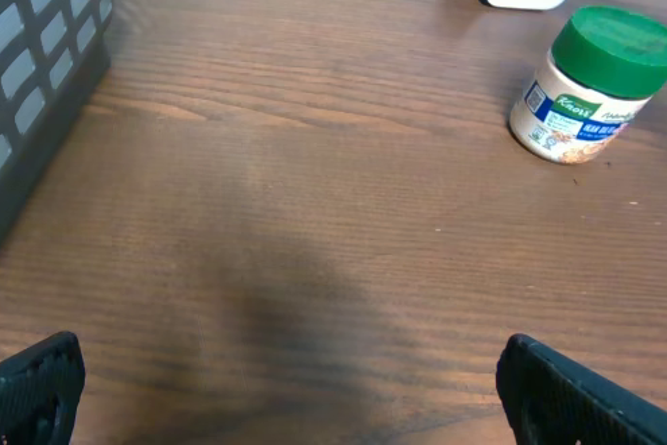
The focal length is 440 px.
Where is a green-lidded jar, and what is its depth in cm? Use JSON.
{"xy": [615, 55], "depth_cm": 24.1}
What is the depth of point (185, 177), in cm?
26.7
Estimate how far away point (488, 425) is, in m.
0.196
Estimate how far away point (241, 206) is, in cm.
25.7
